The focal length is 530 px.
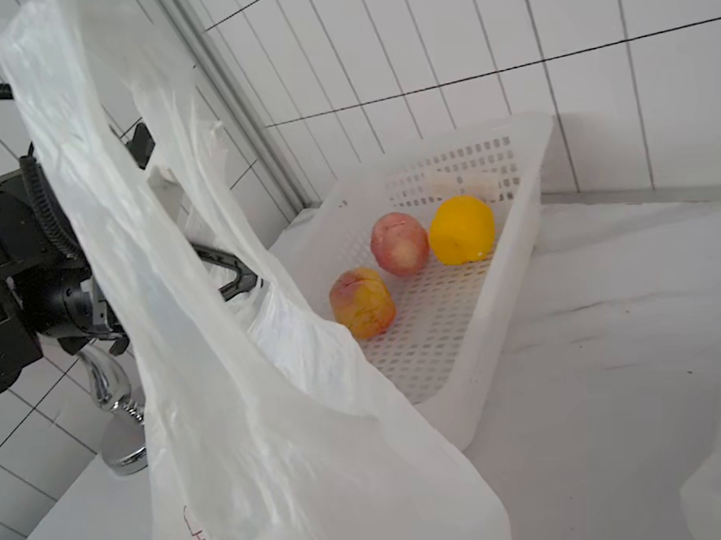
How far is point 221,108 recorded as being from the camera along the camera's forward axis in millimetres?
908

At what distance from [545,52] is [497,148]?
9.1 centimetres

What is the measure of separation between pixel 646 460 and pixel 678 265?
0.19m

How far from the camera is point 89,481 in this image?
26.79 inches

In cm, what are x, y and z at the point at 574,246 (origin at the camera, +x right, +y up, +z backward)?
(22.0, 1.9, -56.3)

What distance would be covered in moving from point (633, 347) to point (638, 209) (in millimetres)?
173

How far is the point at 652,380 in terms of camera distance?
16.18 inches

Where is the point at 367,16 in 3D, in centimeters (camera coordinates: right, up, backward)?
(0.6, 26.8, -65.3)

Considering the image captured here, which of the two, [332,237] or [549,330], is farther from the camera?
[332,237]

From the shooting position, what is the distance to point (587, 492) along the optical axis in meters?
0.37

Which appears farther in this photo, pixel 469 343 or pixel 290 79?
pixel 290 79

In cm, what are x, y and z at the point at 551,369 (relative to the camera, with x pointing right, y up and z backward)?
(16.6, -8.4, -46.4)

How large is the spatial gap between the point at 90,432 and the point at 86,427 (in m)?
0.01

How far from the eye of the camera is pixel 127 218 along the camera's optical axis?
14.8 cm

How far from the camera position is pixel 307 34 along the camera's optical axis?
28.80 inches

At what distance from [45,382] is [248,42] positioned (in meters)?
0.55

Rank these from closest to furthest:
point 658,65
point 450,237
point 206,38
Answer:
point 658,65
point 450,237
point 206,38

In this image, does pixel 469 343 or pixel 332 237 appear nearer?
pixel 469 343

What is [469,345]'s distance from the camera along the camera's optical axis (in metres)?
0.39

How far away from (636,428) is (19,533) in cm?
83.2

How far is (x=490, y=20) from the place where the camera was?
22.16 inches

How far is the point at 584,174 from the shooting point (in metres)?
0.61

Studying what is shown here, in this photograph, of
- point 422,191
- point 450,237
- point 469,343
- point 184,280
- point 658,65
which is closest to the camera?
point 184,280
